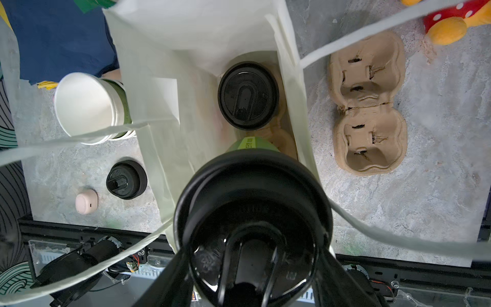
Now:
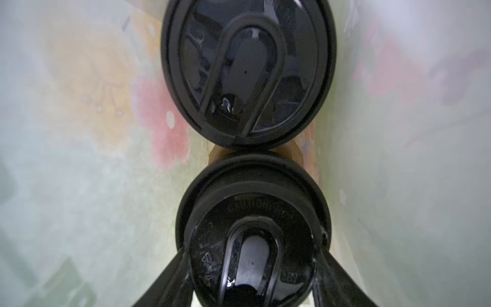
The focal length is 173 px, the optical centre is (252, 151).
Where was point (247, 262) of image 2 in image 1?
moved
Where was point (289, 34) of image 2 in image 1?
[263, 83]
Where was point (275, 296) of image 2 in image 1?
moved
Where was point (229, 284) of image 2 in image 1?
moved
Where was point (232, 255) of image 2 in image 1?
moved
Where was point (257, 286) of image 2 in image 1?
moved
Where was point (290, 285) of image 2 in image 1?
moved
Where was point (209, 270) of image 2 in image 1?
moved
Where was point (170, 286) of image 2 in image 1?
on the gripper
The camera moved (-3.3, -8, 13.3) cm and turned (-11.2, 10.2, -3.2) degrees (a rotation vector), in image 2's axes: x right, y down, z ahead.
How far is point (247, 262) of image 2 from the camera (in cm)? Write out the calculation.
Match in image 1: it moved, so can't triangulate
Depth ≈ 7.8 cm
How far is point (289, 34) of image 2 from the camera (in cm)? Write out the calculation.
Match in image 1: (263, 83)
Lens distortion: small, but non-square pixels can throw off triangulation
Depth ≈ 7.0 cm
